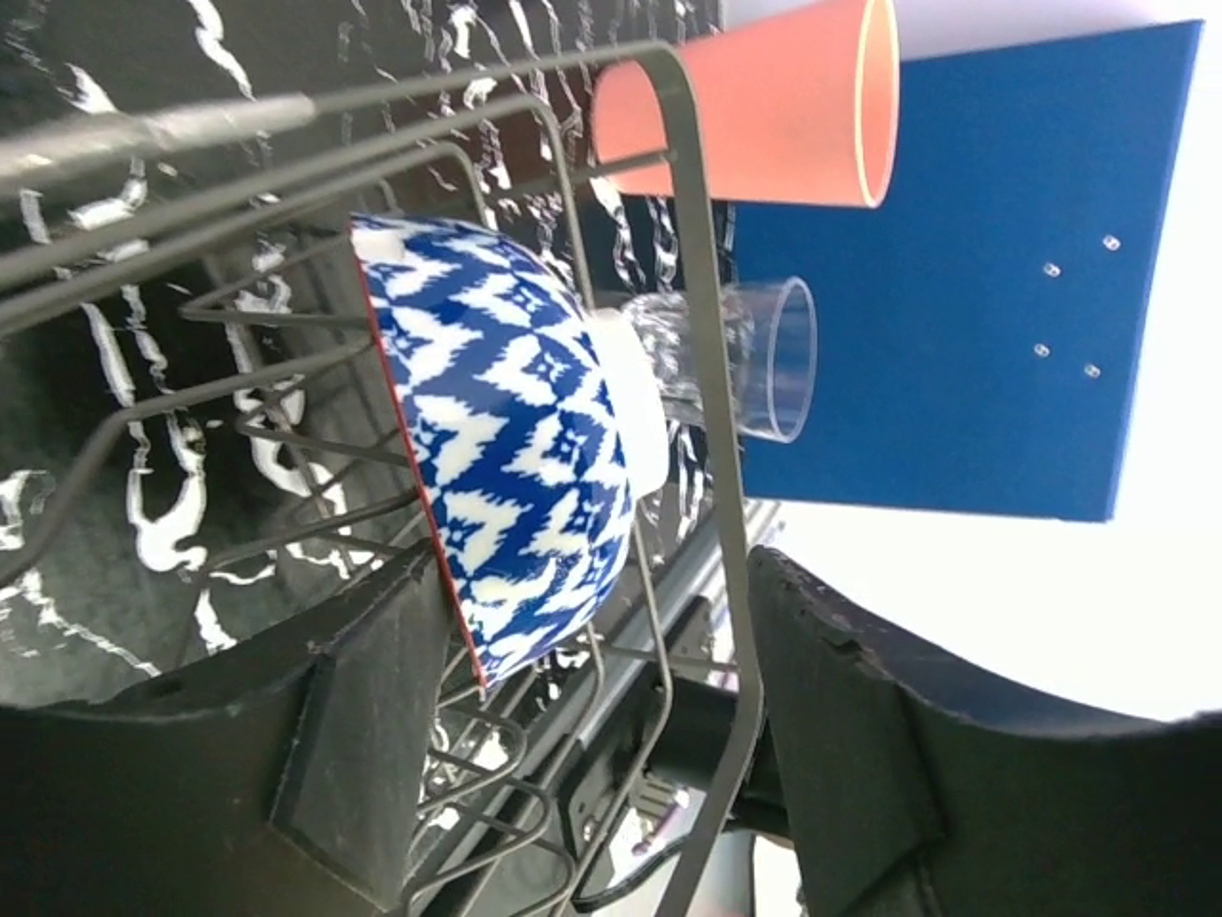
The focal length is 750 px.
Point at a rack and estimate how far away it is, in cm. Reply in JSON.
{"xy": [319, 339], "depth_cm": 23.2}
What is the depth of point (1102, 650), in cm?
63.3
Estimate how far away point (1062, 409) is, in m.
0.50
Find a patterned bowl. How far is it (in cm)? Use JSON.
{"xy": [489, 344], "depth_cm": 13.3}
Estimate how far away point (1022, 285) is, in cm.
48.0
